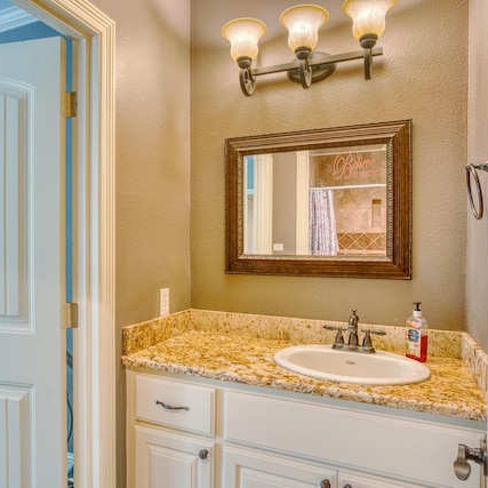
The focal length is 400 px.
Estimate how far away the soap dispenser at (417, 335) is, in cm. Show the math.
Endpoints: (417, 301), (417, 361)
True span ≈ 21.9 cm
Span in the image = 361 − 301 = 60 px
Depth = focal length × true span / span in the image = 400 × 21.9 / 60 = 146.0 cm
